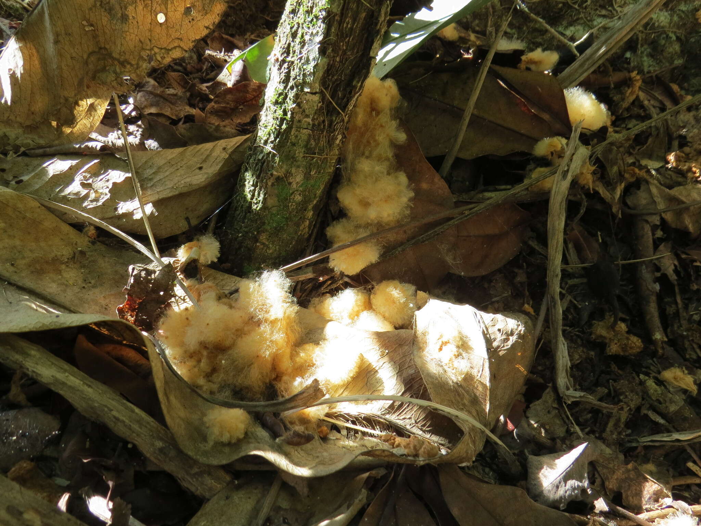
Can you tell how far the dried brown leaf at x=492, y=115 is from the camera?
~28.6 cm
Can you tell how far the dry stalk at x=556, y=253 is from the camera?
~27.2 cm
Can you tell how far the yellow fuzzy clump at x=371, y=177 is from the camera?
~26.5 cm
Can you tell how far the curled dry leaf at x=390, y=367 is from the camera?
~23.7 cm
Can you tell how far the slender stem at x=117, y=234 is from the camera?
~23.7 cm
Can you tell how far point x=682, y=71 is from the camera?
~32.1 cm
